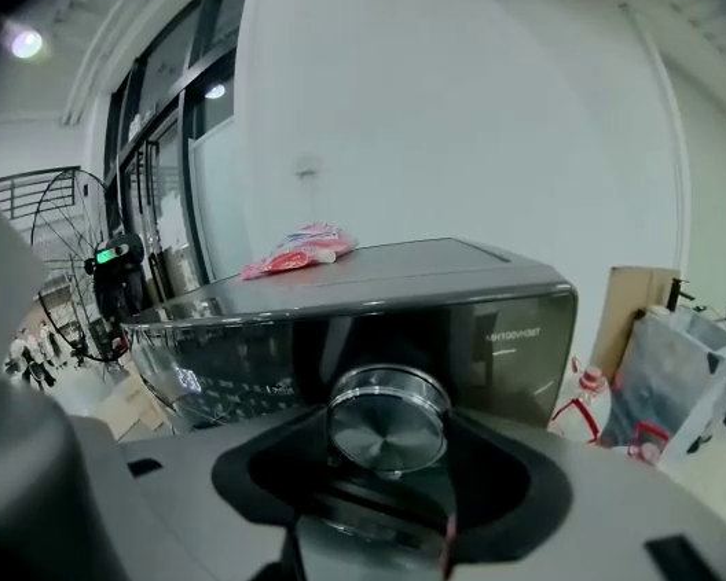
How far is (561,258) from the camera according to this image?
0.64 m

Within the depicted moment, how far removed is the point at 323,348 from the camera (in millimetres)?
97

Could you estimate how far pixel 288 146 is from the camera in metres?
0.84

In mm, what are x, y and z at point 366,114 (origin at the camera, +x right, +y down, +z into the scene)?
(-2, -712, 715)

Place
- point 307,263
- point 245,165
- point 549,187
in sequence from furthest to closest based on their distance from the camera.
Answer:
1. point 245,165
2. point 549,187
3. point 307,263

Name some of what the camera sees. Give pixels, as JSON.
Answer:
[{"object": "dial", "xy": [385, 423]}]

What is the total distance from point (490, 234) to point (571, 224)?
0.37m

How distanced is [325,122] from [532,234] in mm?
968

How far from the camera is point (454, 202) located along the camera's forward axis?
72.5 cm

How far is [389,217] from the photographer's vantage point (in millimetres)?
813

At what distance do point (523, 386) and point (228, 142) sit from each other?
198.8cm

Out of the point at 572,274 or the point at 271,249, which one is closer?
the point at 572,274

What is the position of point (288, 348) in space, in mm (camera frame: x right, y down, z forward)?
(-38, 29, 101)

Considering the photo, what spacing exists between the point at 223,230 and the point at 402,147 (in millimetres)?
1461

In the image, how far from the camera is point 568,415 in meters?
0.29

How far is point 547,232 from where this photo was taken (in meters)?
0.64

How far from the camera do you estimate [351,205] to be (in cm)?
84.0

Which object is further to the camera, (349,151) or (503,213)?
(349,151)
